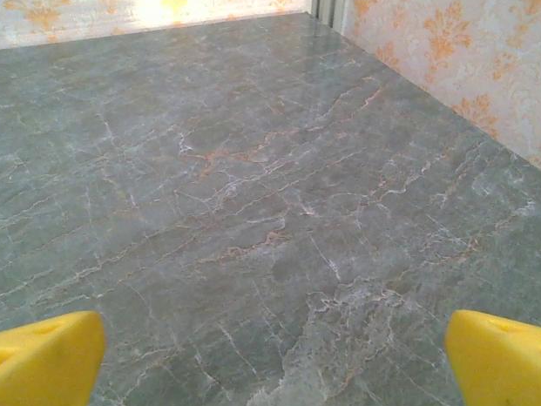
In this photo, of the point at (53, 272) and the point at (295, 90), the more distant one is the point at (295, 90).
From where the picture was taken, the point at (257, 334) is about 0.151 meters away.
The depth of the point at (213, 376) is 0.138 meters.
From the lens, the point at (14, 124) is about 0.263 meters away.
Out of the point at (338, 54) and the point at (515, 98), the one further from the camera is the point at (338, 54).
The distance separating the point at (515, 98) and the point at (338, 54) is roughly 0.172 meters.
